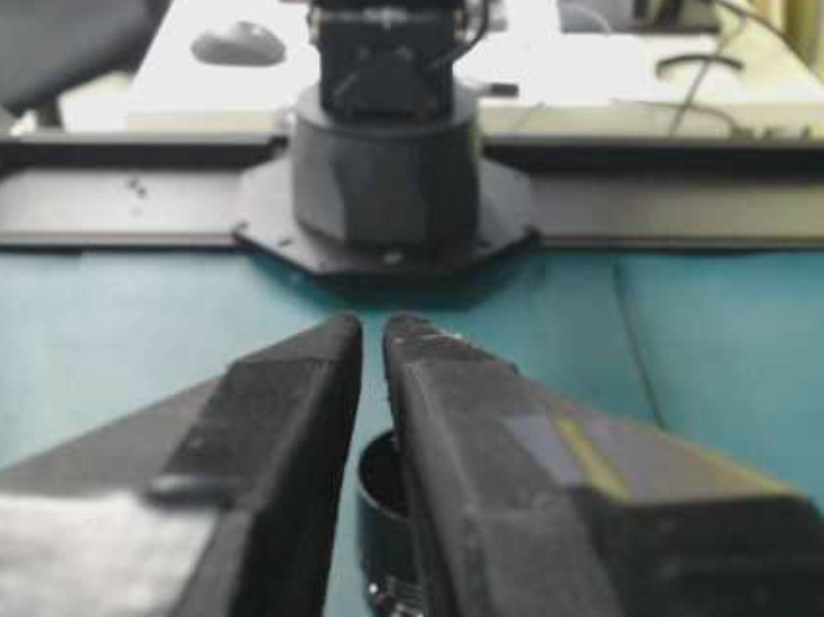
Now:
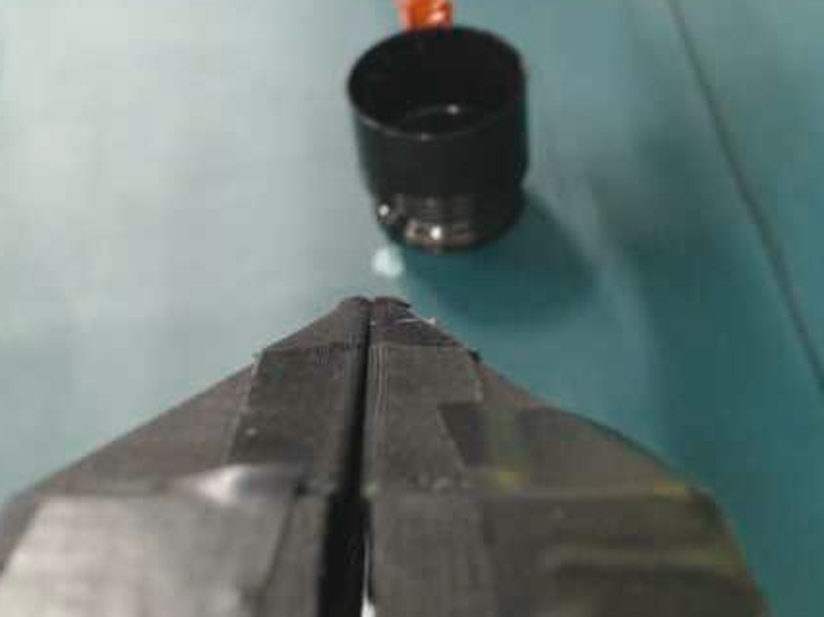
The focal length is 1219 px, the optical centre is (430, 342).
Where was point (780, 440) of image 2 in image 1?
out of view
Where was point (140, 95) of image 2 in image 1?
hidden
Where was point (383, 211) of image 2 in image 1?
[372, 590]
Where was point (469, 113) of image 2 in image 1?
hidden
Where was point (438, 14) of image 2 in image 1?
hidden
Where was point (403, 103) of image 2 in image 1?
[403, 488]
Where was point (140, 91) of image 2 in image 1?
hidden
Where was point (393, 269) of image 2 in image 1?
out of view
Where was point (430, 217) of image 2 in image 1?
[418, 601]
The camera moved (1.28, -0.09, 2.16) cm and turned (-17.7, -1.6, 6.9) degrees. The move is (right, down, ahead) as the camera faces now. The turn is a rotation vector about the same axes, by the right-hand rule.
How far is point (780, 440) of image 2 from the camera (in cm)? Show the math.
Same point in image 1: out of view, so can't triangulate
Depth ≈ 42.1 cm
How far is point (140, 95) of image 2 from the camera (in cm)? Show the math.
Same point in image 1: hidden, so can't triangulate
Depth ≈ 59.8 cm
